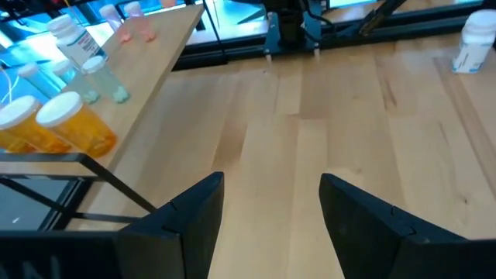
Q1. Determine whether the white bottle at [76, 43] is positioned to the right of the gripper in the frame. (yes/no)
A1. no

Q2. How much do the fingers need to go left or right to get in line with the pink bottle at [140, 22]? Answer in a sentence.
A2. In the left-right direction, the pink bottle at [140, 22] is displaced from the claw by 7.9 inches left.

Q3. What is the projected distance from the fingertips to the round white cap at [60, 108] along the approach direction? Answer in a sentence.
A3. The fingertips would come level with the round white cap at [60, 108] after a forward move of 5.8 inches.

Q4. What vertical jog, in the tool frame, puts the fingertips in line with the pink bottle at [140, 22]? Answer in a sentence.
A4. For the arm to point straight at the pink bottle at [140, 22], its up/down shift in the tool frame is 4.1 inches up.

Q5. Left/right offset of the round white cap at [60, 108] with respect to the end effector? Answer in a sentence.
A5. The sideways correction needed to align the end effector with the round white cap at [60, 108] is 7.9 inches left.

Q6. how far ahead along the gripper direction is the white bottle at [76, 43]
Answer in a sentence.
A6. Only counting the approach direction, the white bottle at [76, 43] is forward of the fingertip plane by 12.8 inches.

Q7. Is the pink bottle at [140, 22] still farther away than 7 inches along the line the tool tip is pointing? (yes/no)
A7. yes

